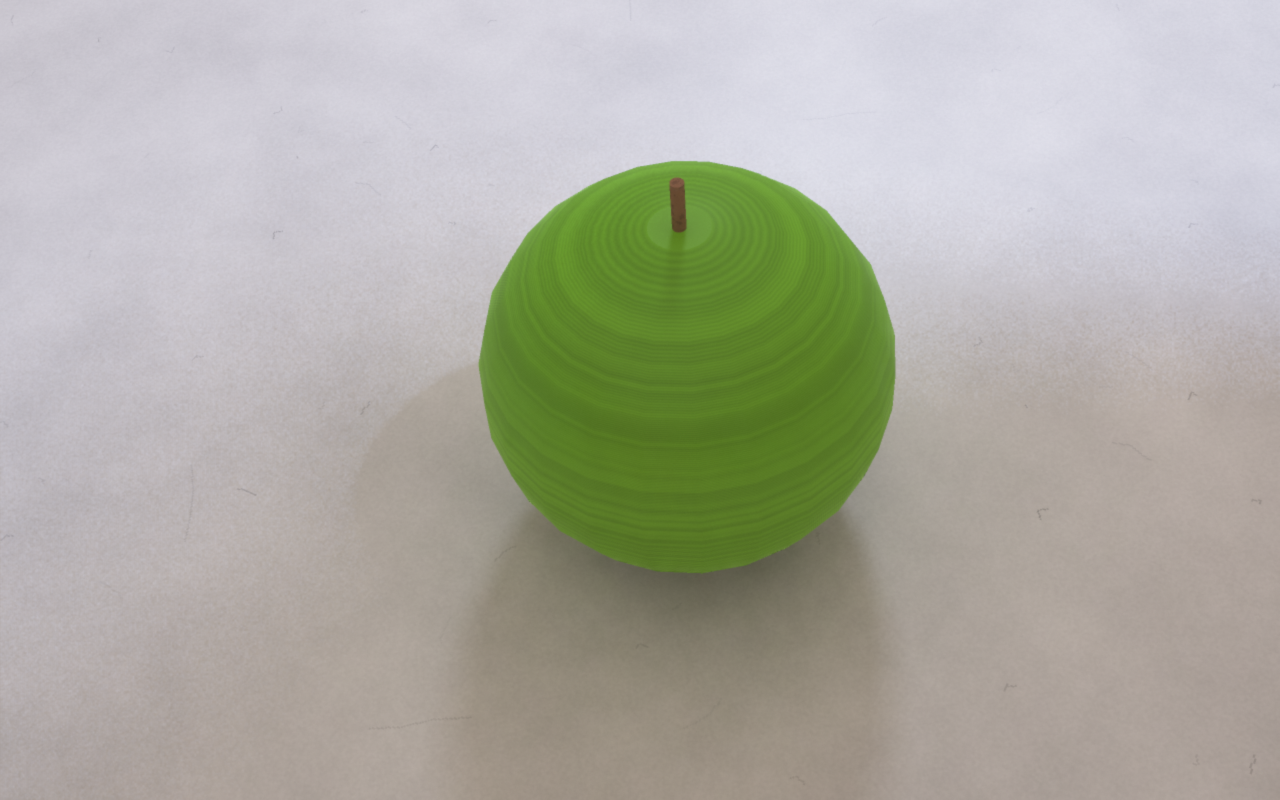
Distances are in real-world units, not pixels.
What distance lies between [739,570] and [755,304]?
0.07 m

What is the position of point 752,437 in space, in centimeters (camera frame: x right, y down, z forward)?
(1.9, 0.6, 26.8)

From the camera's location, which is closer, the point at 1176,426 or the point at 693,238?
the point at 693,238

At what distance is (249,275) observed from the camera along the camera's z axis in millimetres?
376

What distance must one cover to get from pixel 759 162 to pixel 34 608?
192 millimetres

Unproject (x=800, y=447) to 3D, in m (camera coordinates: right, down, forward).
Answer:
(0.027, 0.008, 0.271)

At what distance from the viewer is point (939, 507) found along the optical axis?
32.2 centimetres

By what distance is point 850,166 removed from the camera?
1.274 feet

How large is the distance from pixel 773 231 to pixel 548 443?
0.05m

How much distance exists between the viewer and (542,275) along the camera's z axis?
279 mm

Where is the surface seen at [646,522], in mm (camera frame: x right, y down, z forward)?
(1, 21, 276)

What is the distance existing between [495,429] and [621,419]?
33 millimetres

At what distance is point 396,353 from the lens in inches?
14.07

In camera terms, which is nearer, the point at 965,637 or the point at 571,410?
the point at 571,410

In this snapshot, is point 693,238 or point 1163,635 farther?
point 1163,635

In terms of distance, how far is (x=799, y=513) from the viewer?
282mm

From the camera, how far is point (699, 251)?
27.2cm

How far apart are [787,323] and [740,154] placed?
134mm

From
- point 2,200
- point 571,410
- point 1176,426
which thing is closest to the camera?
point 571,410

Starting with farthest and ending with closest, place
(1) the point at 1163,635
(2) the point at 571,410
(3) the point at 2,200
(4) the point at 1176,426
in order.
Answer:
(3) the point at 2,200 > (4) the point at 1176,426 > (1) the point at 1163,635 > (2) the point at 571,410

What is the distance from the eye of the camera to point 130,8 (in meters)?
0.45

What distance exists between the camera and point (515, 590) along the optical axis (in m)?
0.32

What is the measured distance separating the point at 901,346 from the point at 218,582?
0.494 feet
